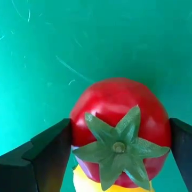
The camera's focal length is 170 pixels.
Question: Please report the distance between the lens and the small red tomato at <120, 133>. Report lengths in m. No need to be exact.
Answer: 0.08 m.

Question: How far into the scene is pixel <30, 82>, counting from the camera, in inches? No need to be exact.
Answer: 6 in.

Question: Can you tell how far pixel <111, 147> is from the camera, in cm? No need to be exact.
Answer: 8 cm.

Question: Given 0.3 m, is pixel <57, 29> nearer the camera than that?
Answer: Yes.

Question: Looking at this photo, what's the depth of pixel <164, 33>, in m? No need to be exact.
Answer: 0.11 m.

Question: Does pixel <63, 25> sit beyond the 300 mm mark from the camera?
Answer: No.

